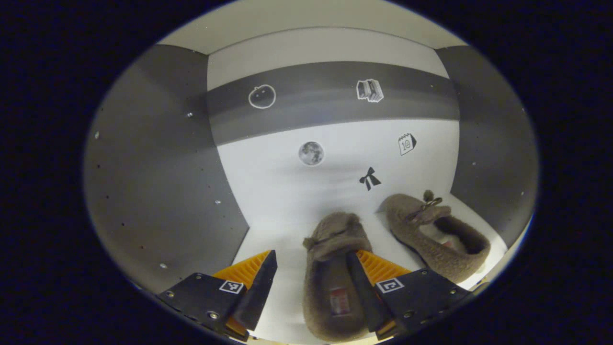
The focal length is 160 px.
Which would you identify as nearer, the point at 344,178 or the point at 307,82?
the point at 307,82

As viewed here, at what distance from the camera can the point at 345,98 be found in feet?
0.66

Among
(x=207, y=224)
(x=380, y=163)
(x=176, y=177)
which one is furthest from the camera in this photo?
(x=380, y=163)

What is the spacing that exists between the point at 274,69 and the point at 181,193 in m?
0.24

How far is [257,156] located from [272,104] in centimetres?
9.6

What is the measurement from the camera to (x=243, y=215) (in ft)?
0.94

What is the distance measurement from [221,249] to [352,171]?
0.26 meters

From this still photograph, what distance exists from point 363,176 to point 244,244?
0.863 ft

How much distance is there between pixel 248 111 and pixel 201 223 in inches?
7.91

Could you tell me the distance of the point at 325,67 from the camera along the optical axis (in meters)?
0.18

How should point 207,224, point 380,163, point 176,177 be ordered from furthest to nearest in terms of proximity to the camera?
point 380,163, point 207,224, point 176,177

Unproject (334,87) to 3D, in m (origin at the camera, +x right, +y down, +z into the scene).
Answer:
(0.043, -0.148, 0.193)

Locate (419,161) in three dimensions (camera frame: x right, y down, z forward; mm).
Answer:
(218, -29, 236)

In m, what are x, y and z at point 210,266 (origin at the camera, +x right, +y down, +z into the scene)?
(-0.141, 0.151, 0.150)

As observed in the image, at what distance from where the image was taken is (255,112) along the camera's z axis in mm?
209

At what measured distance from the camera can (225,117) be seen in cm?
20.9

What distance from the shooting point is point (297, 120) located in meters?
0.21

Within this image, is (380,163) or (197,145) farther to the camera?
(380,163)

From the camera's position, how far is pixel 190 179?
0.16 metres

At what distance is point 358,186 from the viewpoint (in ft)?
0.84

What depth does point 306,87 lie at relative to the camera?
0.637 ft

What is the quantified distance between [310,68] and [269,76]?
0.210 ft
